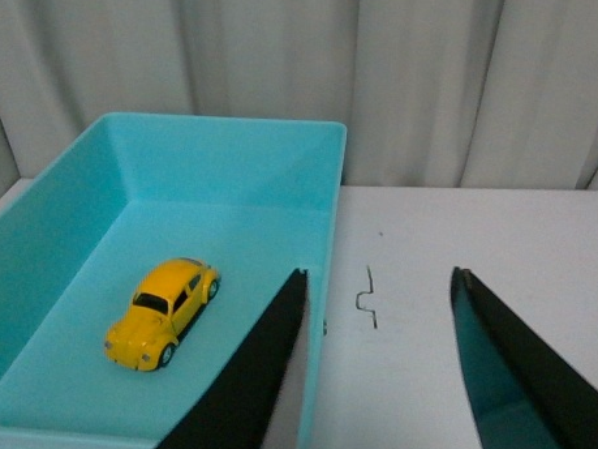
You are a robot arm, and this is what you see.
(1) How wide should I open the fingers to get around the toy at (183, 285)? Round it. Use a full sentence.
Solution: The toy at (183, 285) has a width of 5 cm.
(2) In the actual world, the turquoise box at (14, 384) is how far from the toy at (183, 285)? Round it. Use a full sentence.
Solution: The toy at (183, 285) lies at a distance from the turquoise box at (14, 384) of about 13 cm.
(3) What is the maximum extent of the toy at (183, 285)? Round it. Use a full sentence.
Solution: The real-world length of the toy at (183, 285) comes to approximately 9 cm.
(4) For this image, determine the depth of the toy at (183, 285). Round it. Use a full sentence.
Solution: Along the camera's viewing axis, the toy at (183, 285) is 40 cm out.
